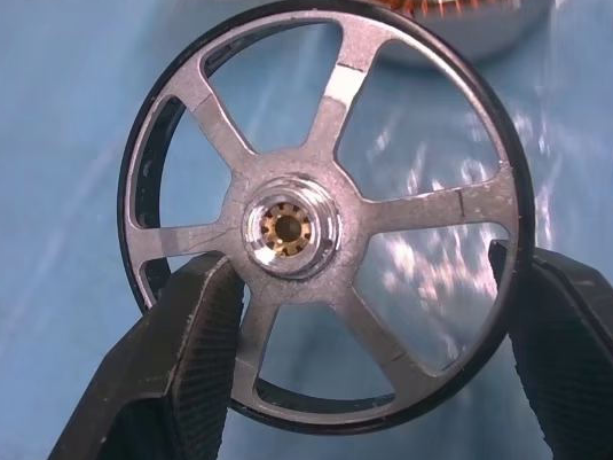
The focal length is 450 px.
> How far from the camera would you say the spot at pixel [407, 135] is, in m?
0.168
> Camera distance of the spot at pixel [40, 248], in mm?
189
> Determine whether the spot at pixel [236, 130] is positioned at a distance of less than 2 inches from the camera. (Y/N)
N
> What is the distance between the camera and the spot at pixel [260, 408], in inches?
3.8
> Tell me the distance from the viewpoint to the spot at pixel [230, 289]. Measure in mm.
91
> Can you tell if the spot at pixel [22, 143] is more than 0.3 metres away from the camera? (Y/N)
N
